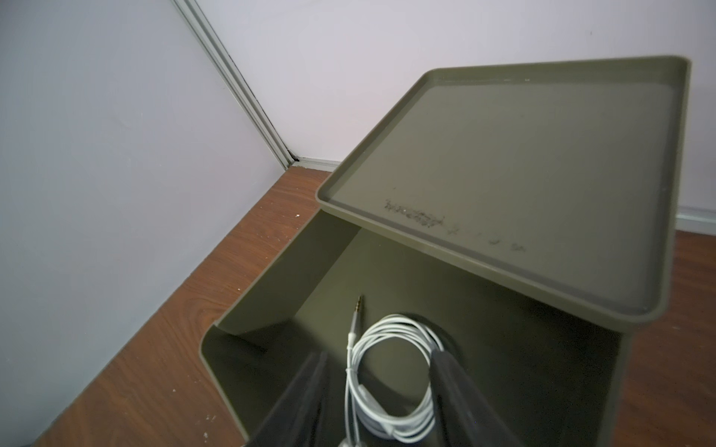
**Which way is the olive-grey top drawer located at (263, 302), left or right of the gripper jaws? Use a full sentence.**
Relative to the end effector, the olive-grey top drawer located at (263, 302) falls on the left.

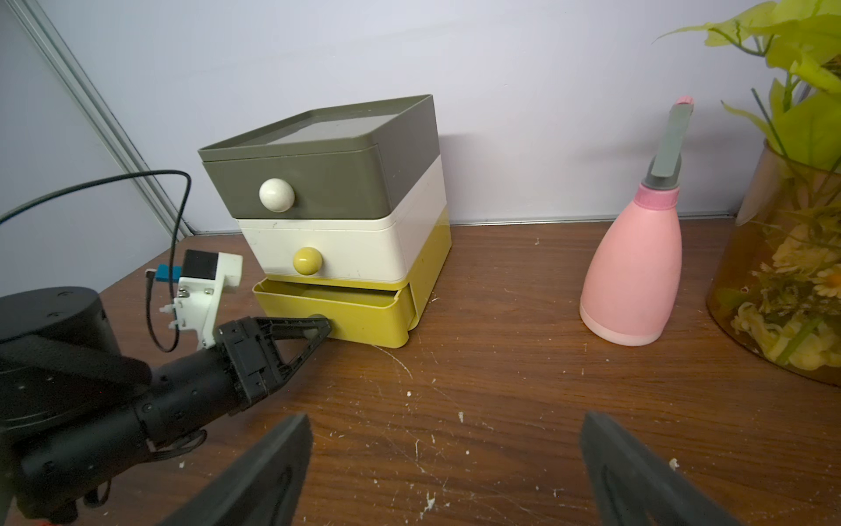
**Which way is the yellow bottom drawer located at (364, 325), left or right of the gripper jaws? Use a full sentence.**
Relative to the end effector, the yellow bottom drawer located at (364, 325) falls on the left.

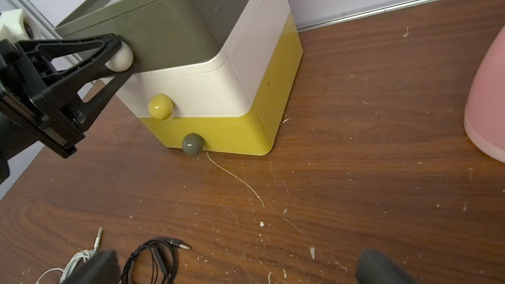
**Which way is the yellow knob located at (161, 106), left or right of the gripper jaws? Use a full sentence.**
Relative to the end effector, the yellow knob located at (161, 106) falls on the left.

